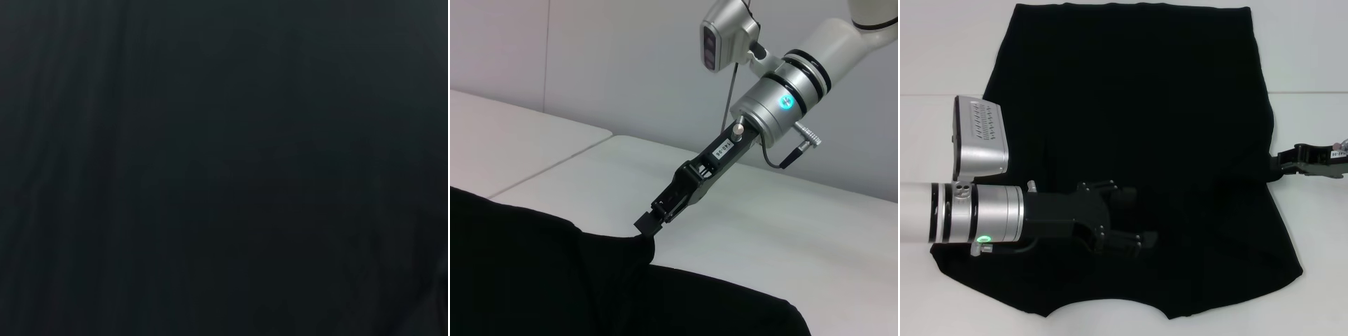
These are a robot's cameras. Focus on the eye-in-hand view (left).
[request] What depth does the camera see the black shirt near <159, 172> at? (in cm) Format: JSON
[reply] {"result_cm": 34.6}
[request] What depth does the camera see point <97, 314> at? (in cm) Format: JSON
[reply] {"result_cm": 32.7}
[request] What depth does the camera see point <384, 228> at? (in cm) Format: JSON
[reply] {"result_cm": 27.0}
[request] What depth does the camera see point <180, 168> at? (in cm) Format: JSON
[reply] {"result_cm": 34.0}
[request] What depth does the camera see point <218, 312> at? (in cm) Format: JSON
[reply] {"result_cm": 29.4}
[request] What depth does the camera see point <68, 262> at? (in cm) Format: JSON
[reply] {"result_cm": 35.1}
